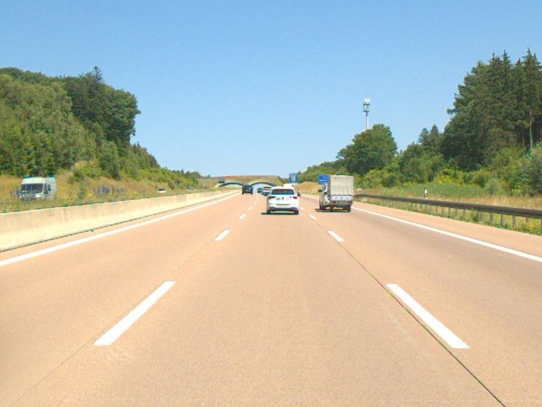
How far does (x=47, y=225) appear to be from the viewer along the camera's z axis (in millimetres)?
27153

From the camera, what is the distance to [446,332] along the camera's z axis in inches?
400

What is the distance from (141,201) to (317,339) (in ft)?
123

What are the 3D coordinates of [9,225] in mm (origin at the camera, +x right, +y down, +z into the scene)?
(-6260, 490, 23489)

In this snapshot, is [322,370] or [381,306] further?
[381,306]

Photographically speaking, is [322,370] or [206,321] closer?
[322,370]

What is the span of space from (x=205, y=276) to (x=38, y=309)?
181 inches

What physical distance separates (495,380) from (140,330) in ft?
13.6

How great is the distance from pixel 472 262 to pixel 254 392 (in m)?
13.0

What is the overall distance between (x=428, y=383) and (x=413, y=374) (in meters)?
0.26

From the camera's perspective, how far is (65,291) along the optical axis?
14098 mm

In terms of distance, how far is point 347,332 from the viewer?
33.4ft

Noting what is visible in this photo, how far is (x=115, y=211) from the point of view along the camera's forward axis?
38.7m

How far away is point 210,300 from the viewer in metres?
13.0

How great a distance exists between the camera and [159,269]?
1760cm

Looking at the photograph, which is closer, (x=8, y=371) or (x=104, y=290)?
(x=8, y=371)

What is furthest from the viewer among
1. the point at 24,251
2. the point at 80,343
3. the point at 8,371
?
the point at 24,251

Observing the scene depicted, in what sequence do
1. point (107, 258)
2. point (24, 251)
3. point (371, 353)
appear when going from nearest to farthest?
point (371, 353), point (107, 258), point (24, 251)

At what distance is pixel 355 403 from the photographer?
689 cm

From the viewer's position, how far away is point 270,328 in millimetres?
10407

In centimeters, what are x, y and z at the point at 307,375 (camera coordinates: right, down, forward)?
(30, 133, 791)

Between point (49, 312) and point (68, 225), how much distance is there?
18.4m

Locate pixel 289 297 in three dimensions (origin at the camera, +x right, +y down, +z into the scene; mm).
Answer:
(257, 1232, 13443)
